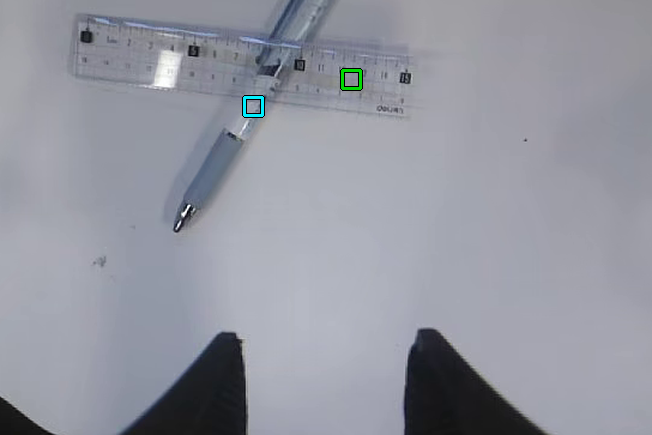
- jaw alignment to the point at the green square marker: 17 mm right, 19 mm up.
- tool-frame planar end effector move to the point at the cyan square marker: 30 mm left, 9 mm up.
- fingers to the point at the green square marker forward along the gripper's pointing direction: 188 mm.
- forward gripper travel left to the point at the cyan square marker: 180 mm.
